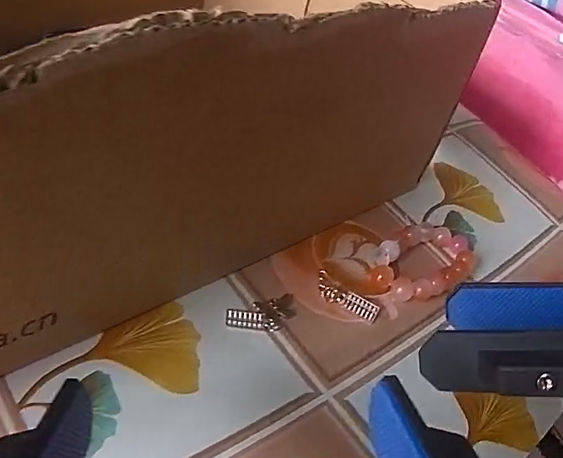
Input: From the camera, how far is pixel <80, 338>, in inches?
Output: Roughly 6.5 inches.
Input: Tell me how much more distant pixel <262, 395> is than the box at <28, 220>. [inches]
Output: I'd say 2.2 inches.
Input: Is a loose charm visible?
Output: Yes.
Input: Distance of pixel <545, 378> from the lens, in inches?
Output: About 4.7 inches.
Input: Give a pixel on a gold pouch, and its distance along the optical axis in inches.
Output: I don't see a gold pouch.
